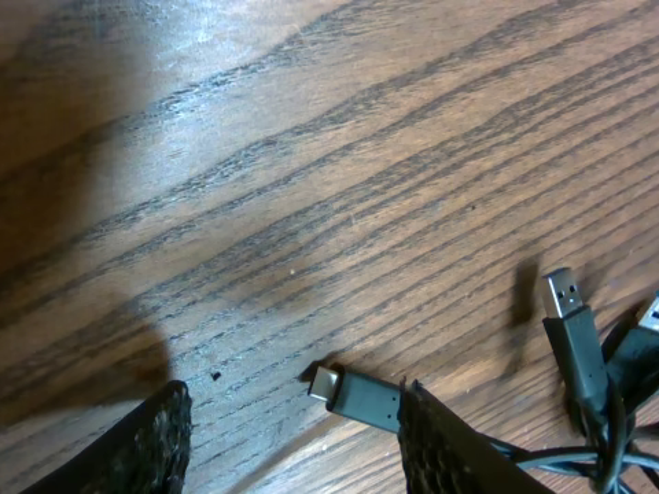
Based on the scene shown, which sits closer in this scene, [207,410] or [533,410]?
[207,410]

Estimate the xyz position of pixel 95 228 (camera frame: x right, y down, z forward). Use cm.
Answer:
(-4.4, -0.3, 8.0)

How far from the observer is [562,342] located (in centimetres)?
15.2

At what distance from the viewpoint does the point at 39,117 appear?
70 mm

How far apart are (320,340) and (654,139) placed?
133mm

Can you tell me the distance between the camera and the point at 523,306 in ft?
0.498

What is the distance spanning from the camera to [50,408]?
0.086 metres

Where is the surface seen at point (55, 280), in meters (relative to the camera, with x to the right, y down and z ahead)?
(-0.051, 0.006, 0.080)

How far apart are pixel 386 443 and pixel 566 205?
0.095 metres

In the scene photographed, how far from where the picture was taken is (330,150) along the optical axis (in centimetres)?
9.9

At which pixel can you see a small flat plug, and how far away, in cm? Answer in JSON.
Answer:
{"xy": [356, 400], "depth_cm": 12.3}

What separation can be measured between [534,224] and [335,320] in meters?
0.071

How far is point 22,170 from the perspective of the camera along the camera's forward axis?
0.235ft

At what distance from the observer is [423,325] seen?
5.19 inches

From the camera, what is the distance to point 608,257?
0.167 meters

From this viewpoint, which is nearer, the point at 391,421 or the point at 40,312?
the point at 40,312

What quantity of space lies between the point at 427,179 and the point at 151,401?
8.1 cm

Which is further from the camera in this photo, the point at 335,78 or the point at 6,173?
the point at 335,78
